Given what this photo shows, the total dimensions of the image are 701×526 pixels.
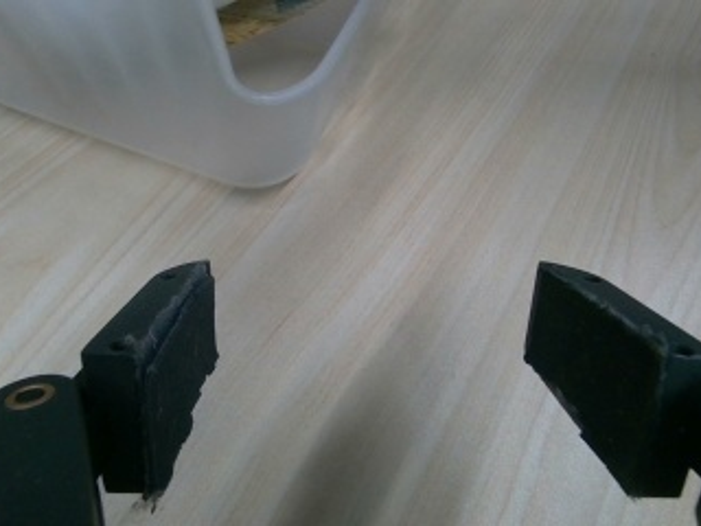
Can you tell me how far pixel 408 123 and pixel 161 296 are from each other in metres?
0.143

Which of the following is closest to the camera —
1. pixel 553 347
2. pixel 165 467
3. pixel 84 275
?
pixel 165 467

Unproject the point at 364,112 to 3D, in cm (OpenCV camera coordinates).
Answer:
(0.6, -6.1, 19.3)

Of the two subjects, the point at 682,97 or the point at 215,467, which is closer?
the point at 215,467

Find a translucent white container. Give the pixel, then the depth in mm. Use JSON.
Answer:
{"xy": [139, 88], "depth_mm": 133}

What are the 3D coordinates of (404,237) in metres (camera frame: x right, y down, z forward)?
(0.019, -0.009, 0.167)

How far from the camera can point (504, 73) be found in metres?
0.212

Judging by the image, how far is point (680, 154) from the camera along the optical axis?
199mm

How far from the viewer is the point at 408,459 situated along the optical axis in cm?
13.4

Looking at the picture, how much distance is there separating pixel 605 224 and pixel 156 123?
6.36 inches

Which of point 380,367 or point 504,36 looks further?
point 504,36

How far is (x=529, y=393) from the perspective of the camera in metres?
0.146

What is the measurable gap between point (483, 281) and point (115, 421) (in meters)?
0.127

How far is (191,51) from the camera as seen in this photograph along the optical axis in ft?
0.373

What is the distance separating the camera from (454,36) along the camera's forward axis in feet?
0.722

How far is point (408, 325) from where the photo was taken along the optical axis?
0.501ft

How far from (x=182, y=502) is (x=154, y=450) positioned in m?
0.072

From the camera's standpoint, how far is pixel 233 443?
13.1 centimetres
